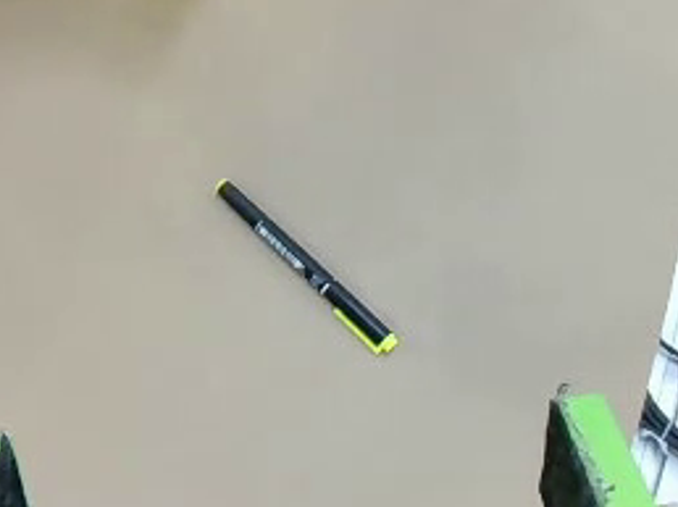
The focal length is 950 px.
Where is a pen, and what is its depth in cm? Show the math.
Location: (282, 242)
Edges: (223, 182), (390, 349)
Apparent size = √((390 − 223)² + (349 − 182)²) = 236 px
Real size ≈ 13.2 cm
Depth = focal length × real size / apparent size = 950 × 13.2 / 236 = 53.1 cm
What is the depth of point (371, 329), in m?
0.496
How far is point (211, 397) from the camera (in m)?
0.492
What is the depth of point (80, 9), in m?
0.602
